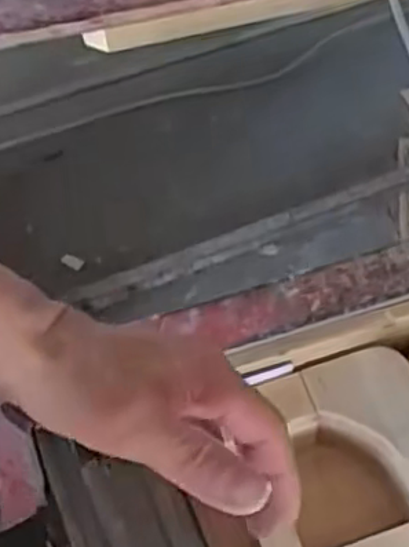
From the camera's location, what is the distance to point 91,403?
308 mm

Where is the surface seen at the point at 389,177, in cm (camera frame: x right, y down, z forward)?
(39.0, -20.3, 160.2)

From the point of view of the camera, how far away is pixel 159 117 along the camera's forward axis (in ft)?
6.552

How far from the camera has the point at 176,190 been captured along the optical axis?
80.60 inches

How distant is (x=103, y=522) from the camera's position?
0.331 m

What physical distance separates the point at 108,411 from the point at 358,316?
0.931 feet

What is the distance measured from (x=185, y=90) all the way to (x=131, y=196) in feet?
0.997

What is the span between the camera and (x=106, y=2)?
0.886 m

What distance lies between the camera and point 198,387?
0.338 m

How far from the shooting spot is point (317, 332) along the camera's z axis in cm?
54.8

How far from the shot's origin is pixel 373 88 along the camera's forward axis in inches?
74.60

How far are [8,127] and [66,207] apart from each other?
0.813ft

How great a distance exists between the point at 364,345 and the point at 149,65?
4.940 ft

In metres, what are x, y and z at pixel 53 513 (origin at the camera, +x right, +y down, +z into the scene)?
(-0.065, 0.104, 0.344)

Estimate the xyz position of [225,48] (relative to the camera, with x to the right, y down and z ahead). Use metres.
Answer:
(0.053, -0.554, 1.905)

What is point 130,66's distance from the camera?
1.930 meters
